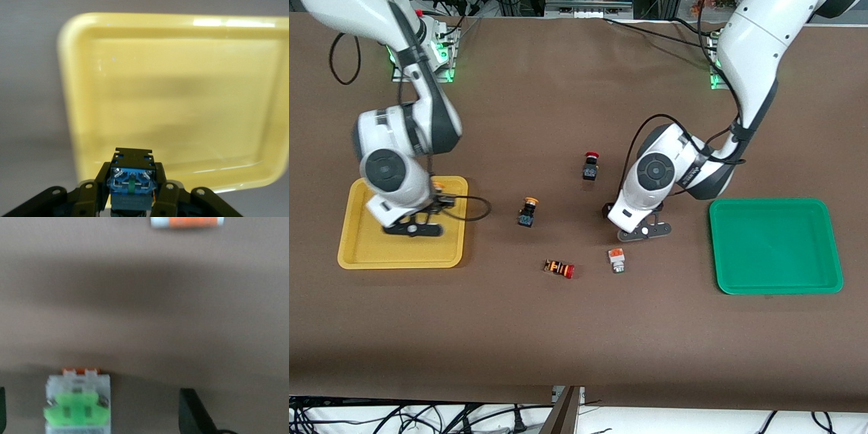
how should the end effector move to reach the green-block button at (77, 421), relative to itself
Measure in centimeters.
0.9 centimeters to the left, 1.5 centimeters down, 0.0 centimeters back
